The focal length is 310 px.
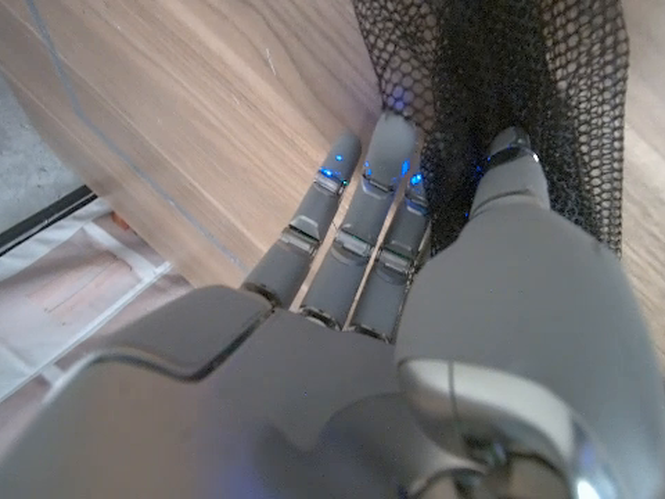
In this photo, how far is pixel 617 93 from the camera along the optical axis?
9.0cm

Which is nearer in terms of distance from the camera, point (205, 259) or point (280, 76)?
point (280, 76)

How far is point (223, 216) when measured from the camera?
1.226ft

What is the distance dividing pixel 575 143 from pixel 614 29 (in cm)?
3.2

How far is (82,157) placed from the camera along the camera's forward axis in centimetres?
59.0

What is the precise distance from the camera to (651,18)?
83mm

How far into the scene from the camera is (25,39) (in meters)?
0.443

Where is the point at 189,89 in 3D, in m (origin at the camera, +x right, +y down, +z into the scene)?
(-0.112, -0.118, 0.273)

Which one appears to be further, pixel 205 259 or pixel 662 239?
pixel 205 259

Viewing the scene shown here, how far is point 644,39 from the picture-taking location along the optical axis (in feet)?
0.281

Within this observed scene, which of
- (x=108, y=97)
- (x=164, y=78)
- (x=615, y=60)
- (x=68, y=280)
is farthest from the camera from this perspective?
(x=68, y=280)

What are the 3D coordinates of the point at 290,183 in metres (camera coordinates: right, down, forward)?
(-0.031, -0.048, 0.255)

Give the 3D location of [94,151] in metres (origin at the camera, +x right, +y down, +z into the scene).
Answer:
(-0.350, -0.135, 0.532)

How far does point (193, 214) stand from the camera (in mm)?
429

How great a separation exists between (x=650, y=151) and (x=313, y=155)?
0.586ft

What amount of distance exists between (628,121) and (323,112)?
0.491ft

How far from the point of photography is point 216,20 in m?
0.209

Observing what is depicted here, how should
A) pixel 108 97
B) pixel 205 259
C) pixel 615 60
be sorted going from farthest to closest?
pixel 205 259
pixel 108 97
pixel 615 60

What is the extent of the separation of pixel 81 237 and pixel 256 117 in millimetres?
606

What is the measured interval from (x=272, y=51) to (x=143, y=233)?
0.560 meters

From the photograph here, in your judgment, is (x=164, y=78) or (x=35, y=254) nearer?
(x=164, y=78)

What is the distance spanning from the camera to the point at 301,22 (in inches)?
6.67

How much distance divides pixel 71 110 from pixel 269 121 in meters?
0.407
